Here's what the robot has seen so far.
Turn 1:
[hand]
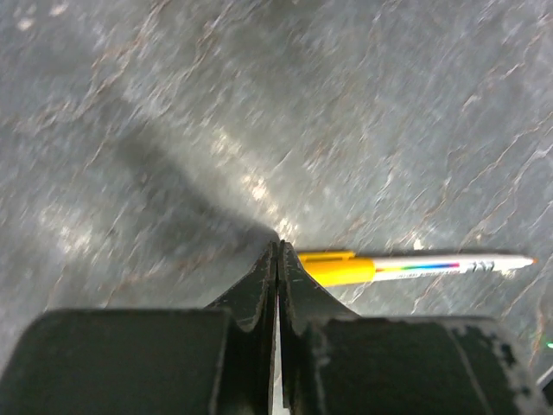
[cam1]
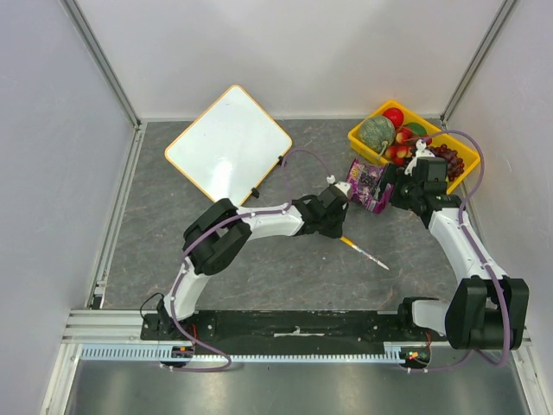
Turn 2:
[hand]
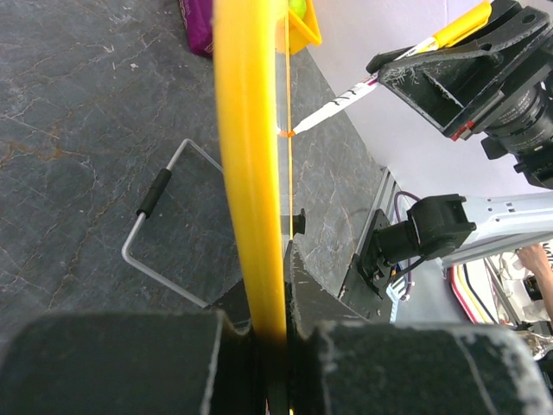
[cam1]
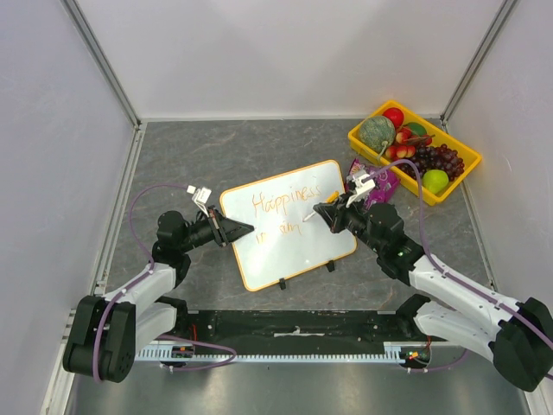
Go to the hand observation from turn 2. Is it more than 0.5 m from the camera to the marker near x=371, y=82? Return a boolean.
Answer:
false
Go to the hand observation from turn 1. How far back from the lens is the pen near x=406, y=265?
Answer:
0.173 m
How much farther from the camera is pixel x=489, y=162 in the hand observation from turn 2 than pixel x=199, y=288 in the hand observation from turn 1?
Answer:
0.609 m
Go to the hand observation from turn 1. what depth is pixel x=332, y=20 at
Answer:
0.139 m
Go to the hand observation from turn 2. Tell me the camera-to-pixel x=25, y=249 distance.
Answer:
0.202 m
